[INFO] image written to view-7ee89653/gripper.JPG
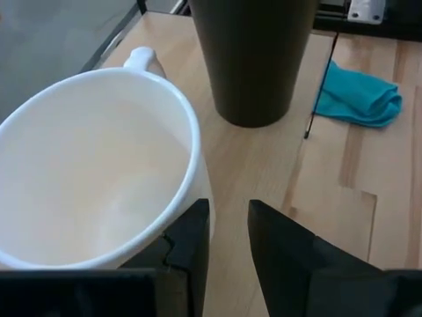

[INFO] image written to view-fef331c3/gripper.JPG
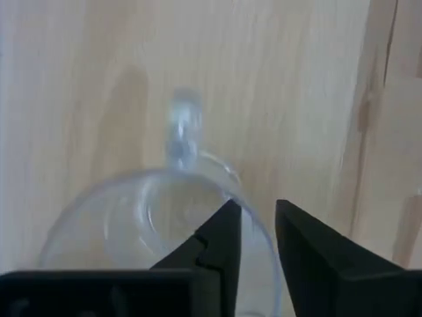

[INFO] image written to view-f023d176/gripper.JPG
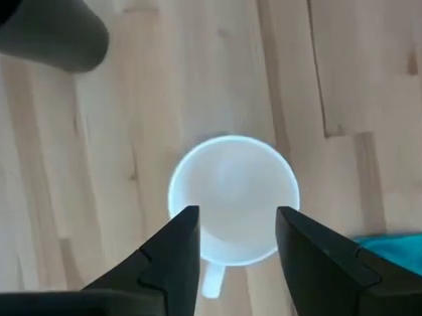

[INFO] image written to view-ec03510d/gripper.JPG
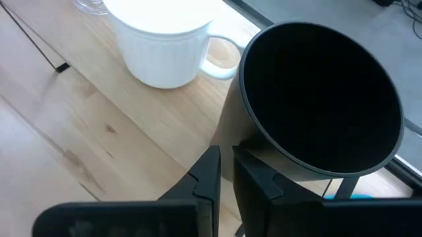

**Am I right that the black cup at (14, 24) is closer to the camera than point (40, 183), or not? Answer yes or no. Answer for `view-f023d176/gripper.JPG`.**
yes

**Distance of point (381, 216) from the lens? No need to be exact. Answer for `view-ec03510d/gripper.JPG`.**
Point (381, 216) sits about 36 mm away.

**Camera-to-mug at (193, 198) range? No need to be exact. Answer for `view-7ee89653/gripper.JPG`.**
Roughly 104 mm from the viewpoint.

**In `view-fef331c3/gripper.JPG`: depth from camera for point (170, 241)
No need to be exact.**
Maybe 174 mm.

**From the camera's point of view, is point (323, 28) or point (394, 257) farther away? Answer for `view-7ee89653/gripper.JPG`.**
Point (323, 28) is the more distant one.

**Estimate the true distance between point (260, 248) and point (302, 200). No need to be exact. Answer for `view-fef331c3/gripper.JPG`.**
Somewhere around 38 mm.

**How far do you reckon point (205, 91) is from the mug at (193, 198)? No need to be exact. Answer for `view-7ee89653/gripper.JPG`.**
148 mm or so.

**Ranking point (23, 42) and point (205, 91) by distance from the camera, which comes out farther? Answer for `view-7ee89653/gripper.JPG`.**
That's point (23, 42).

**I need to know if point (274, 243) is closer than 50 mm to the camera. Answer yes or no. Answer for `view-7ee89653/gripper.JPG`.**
no

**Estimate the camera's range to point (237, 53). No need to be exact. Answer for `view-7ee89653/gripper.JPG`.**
155 mm from the camera.

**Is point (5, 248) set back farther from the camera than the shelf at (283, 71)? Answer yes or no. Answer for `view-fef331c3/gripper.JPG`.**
yes

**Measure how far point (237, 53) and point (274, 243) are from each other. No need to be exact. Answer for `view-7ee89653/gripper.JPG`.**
Somewhere around 113 mm.

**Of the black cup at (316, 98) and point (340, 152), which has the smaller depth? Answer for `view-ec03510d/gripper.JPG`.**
Point (340, 152) is the nearer one.

